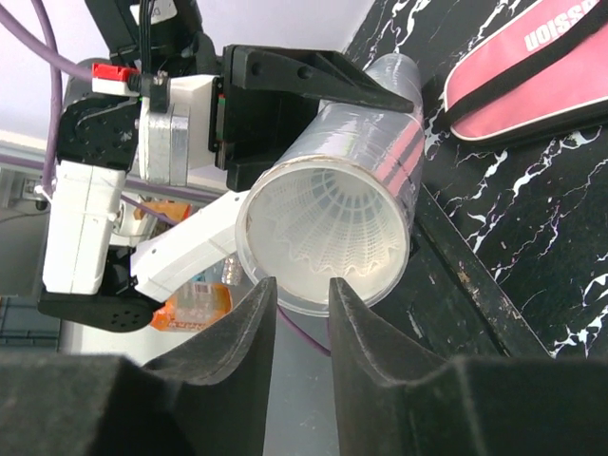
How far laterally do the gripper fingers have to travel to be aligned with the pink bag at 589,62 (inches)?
8.8 inches to the right
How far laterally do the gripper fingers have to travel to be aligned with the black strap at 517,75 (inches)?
7.5 inches to the right
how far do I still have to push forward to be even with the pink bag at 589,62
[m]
About 0.229 meters
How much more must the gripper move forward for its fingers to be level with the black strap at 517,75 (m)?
About 0.262 meters
